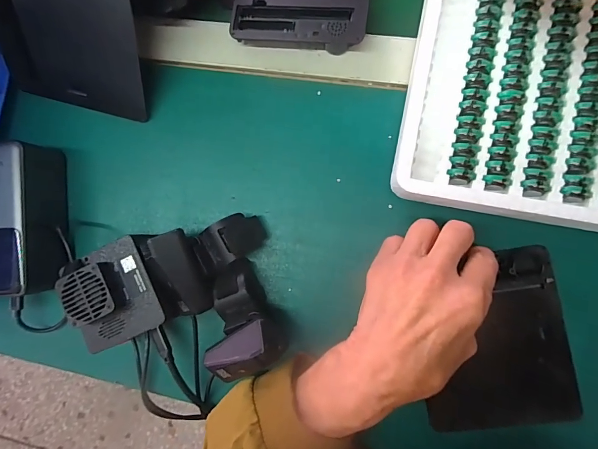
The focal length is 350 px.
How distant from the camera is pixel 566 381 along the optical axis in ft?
0.89

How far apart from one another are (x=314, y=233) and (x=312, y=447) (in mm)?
156

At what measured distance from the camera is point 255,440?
0.804 ft

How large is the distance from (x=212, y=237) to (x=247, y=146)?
8.9cm

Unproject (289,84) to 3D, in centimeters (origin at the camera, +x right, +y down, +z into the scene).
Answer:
(-0.8, -12.3, 30.8)

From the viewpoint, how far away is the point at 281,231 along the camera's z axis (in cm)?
30.5

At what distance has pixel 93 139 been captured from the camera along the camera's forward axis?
32.8 centimetres

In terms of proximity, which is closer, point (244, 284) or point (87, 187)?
point (244, 284)

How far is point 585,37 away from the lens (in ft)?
0.82

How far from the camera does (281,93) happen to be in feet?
1.01

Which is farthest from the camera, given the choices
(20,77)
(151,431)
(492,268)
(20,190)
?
(151,431)

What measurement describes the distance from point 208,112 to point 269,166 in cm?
7.8

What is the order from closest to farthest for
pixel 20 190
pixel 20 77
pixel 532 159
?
pixel 532 159, pixel 20 190, pixel 20 77

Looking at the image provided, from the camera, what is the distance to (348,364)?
0.23 meters

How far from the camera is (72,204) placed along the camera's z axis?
0.33m

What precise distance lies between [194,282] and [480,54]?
27.5 centimetres

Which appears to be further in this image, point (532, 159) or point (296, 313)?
point (296, 313)

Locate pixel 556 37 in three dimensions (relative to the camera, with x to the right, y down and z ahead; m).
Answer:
(0.182, -0.132, 0.254)

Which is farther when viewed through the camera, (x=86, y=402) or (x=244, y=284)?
(x=86, y=402)

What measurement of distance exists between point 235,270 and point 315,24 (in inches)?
8.19

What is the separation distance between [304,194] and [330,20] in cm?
14.1

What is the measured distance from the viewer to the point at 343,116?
0.30 metres

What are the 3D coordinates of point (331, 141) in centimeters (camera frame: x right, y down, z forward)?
(2.8, -7.1, 30.2)
